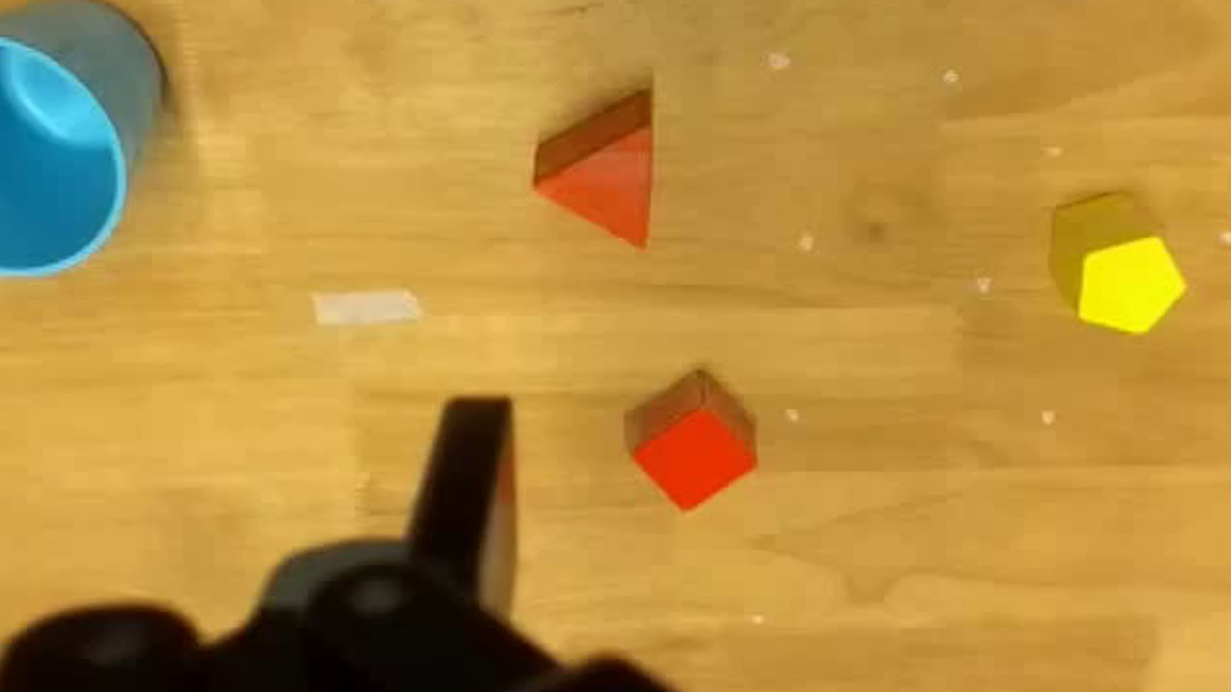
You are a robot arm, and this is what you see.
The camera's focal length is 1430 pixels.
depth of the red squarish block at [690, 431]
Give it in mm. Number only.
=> 579
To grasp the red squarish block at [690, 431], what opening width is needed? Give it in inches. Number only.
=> 1.8
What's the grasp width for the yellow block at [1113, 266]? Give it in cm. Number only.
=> 4.0
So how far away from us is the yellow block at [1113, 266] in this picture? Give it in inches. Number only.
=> 21.2
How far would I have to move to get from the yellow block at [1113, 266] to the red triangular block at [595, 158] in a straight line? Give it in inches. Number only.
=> 7.9
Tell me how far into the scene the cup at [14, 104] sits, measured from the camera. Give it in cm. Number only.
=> 52.5
